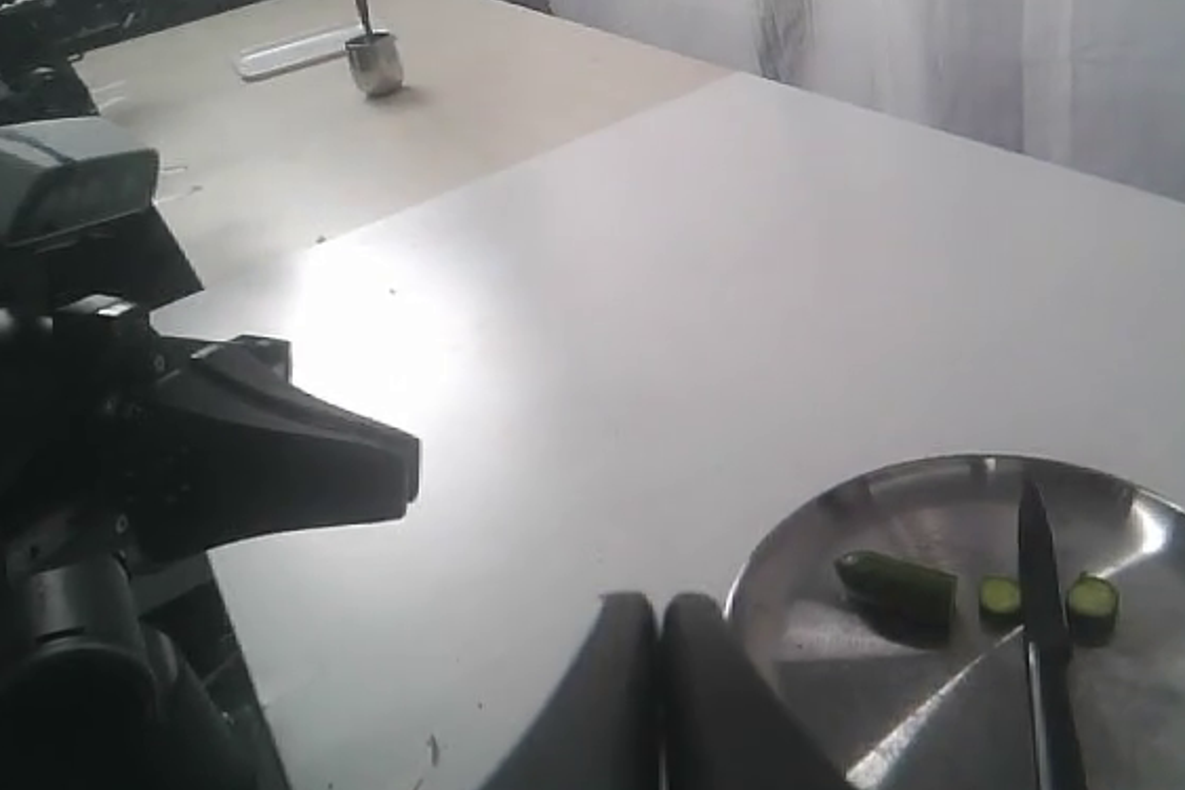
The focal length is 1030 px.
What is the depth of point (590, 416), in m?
0.745
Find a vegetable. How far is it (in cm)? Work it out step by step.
Position in the image: (1093, 599)
Edge pixels: (1092, 576), (1092, 643)
Span in pixels = 643 - 576 = 67 px
True span ≈ 3.2 cm
Depth = focal length × true span / span in pixels = 1030 × 3.2 / 67 = 49.2 cm
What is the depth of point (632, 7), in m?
1.685
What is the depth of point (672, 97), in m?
1.293
